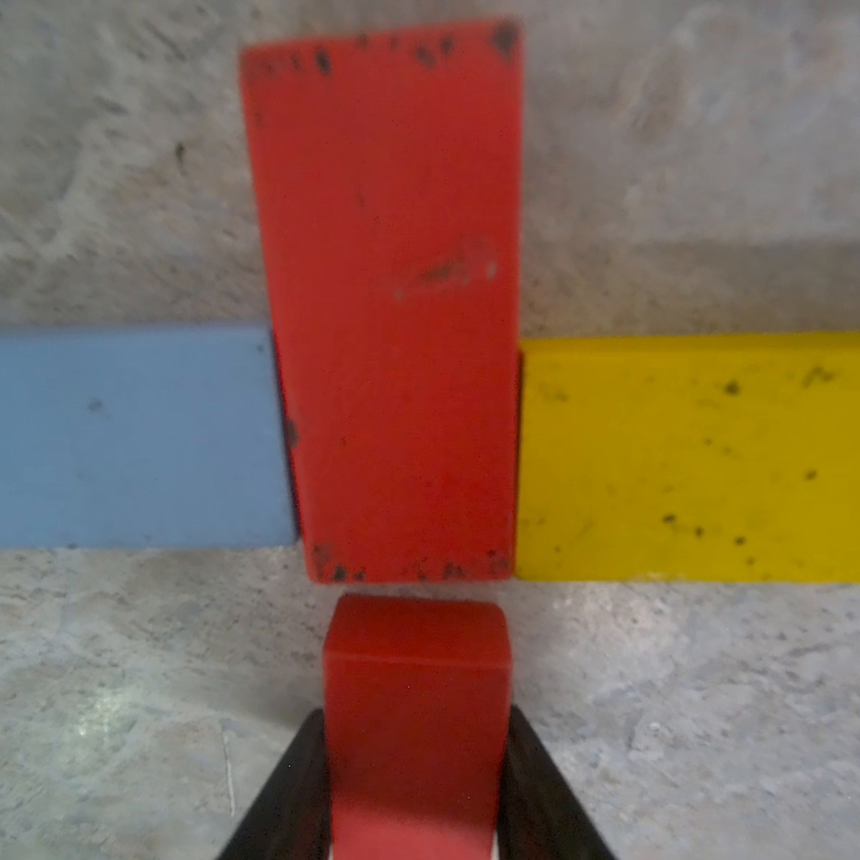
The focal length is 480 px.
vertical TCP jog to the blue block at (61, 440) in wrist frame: Up: 6 cm.
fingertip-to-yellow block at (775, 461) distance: 8 cm.
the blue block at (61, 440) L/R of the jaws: Left.
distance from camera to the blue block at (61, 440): 6 cm.
